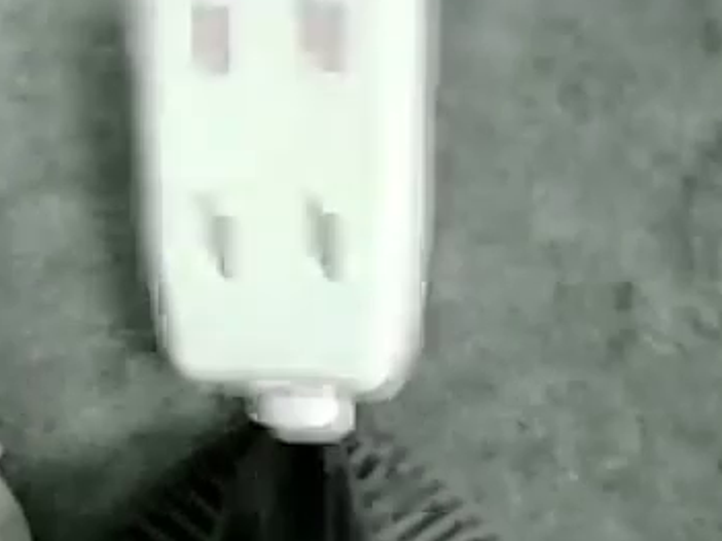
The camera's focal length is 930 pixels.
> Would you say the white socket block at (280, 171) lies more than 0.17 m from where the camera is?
No.
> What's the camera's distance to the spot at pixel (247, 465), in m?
0.109 m.
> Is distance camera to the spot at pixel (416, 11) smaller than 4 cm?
No.
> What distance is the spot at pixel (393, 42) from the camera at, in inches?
3.7 in.
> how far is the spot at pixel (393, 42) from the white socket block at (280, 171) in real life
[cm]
1.7 cm.
